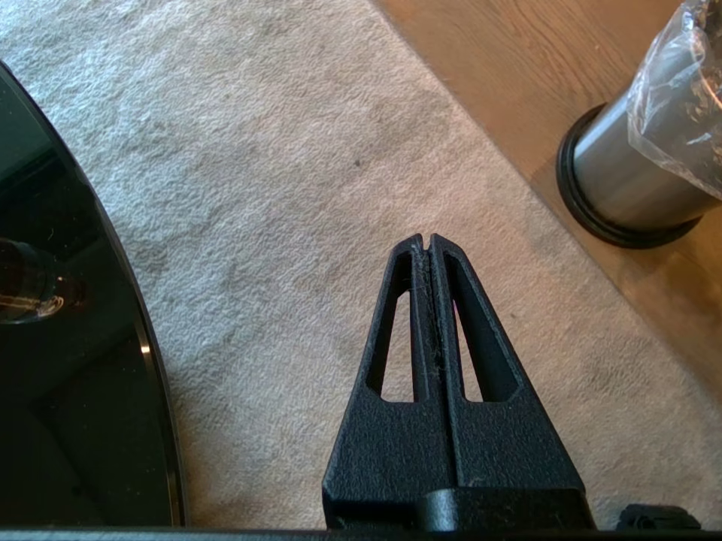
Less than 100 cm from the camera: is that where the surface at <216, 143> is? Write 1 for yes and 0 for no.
1

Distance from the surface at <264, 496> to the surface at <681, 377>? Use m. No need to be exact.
about 0.60 m

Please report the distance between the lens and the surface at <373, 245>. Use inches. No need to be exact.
about 28 in

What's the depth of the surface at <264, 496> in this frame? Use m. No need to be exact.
about 0.65 m

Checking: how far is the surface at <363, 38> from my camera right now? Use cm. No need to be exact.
about 79 cm

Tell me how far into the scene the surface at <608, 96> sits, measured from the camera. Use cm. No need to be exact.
about 76 cm

